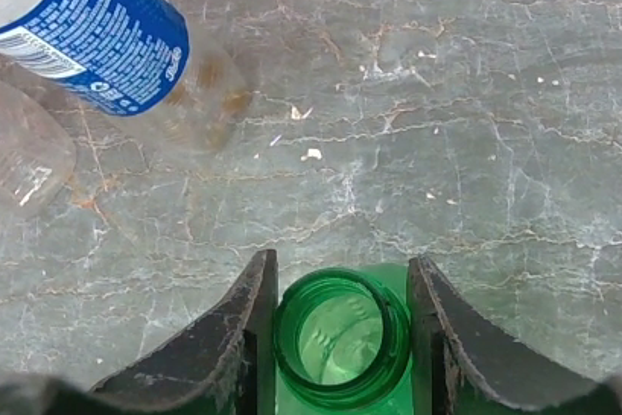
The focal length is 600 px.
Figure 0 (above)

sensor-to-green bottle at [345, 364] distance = 5.1 inches
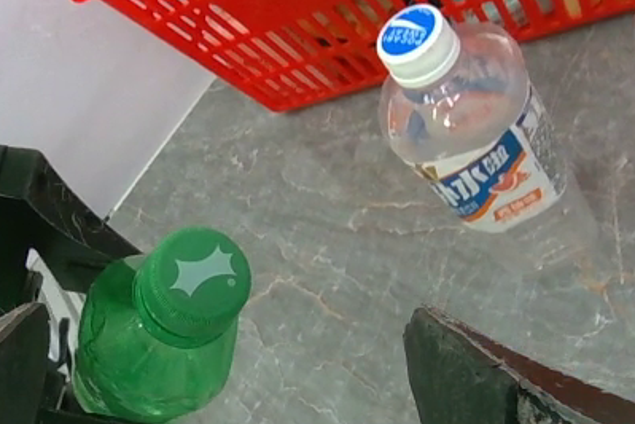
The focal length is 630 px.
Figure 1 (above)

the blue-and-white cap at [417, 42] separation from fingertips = 6.5 inches
